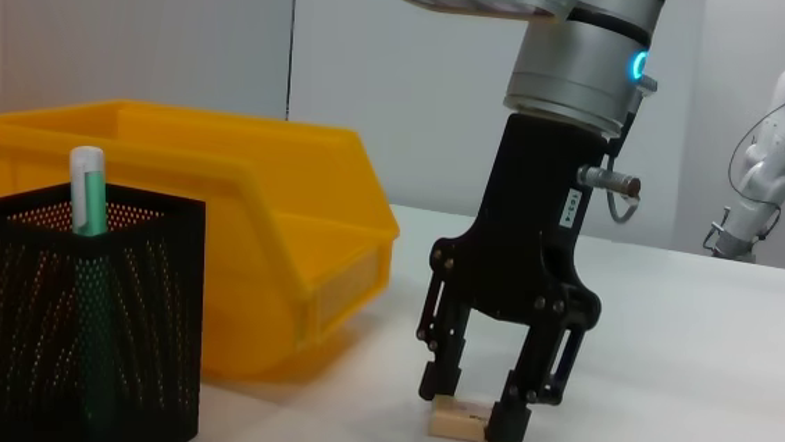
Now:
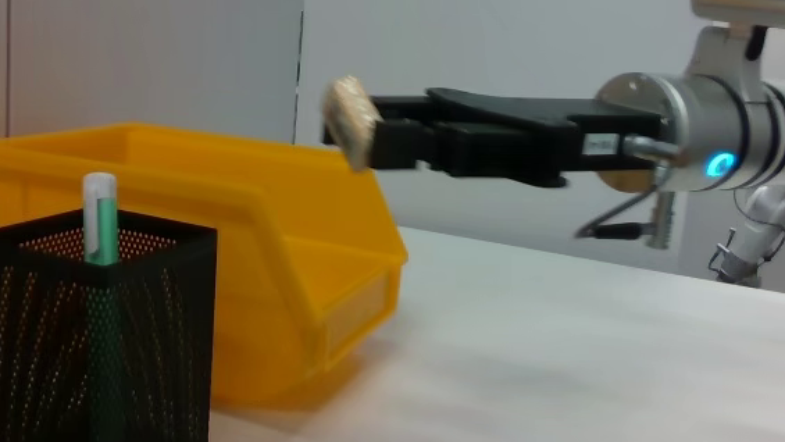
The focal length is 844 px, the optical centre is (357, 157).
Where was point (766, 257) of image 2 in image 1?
[760, 236]
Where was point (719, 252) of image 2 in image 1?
[713, 230]
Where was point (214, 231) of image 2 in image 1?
[203, 204]
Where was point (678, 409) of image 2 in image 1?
[668, 380]
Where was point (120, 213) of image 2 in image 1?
[108, 186]
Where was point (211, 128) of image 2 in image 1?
[204, 106]
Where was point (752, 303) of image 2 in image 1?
[743, 278]
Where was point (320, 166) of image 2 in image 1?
[312, 141]
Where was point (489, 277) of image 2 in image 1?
hidden
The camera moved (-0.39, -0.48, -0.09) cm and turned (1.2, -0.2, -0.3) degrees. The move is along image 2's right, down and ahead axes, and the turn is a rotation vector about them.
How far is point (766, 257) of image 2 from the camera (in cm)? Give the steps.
Same point in image 1: (760, 236)
Lens distortion: small
With the camera's turn undone = (760, 236) rotated by (-1.2, 0.2, 0.3) degrees = (764, 256)
Parallax in x = 764 - 766 = -2 px, too small to triangulate
Depth by eye ≈ 191.1 cm
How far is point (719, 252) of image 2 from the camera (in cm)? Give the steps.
Same point in image 1: (713, 230)
Lens distortion: small
With the camera's turn undone = (713, 230) rotated by (-1.2, 0.2, 0.3) degrees = (717, 250)
Parallax in x = 717 - 719 = -2 px, too small to triangulate
Depth by eye ≈ 205.8 cm
